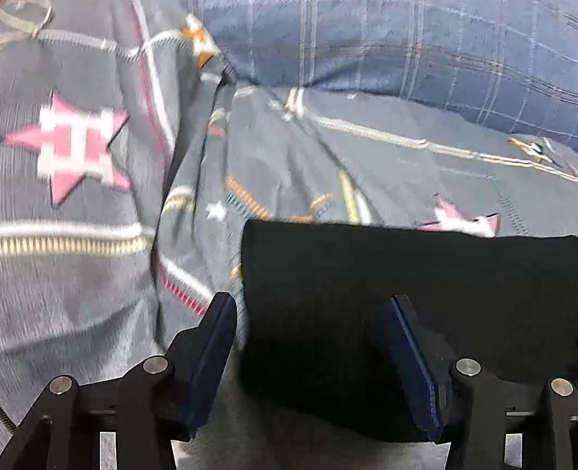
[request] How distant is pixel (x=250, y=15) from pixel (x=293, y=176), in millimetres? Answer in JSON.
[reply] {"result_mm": 275}
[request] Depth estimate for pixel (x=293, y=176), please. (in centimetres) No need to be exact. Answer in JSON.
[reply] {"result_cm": 27}
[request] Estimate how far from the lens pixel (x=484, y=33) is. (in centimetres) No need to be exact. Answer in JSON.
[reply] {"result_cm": 39}
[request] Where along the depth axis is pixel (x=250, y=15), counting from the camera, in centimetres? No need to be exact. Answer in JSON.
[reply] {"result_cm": 38}
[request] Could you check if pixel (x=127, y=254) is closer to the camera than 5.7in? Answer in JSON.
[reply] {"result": false}
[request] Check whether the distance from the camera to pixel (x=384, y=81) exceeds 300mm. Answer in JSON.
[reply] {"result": true}
